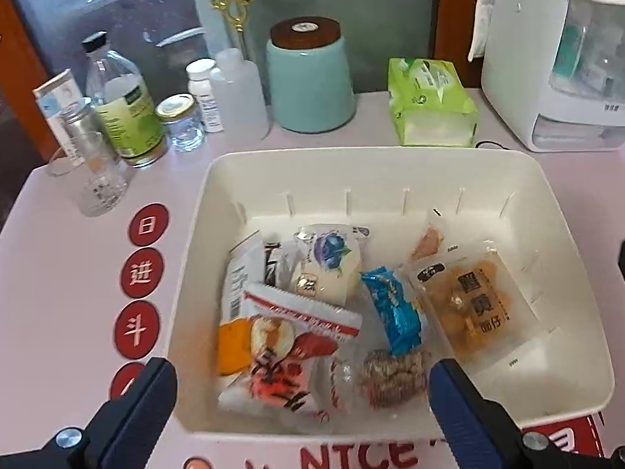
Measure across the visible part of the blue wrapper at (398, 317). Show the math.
Actual size ≈ 7.1 cm
Edge pixels: (380, 267), (410, 350)
Size in the image = sqrt((410 - 380)^2 + (350 - 267)^2) = 88 px
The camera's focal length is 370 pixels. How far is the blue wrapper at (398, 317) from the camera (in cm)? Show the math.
Distance = focal length * actual size / size in the image = 370 * 7.1 / 88 = 29.9 cm
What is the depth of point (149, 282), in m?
0.37
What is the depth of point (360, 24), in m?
0.45
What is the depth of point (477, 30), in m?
0.38
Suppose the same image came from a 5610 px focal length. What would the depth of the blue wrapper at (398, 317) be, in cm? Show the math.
Distance = focal length * actual size / size in the image = 5610 * 7.1 / 88 = 452.6 cm
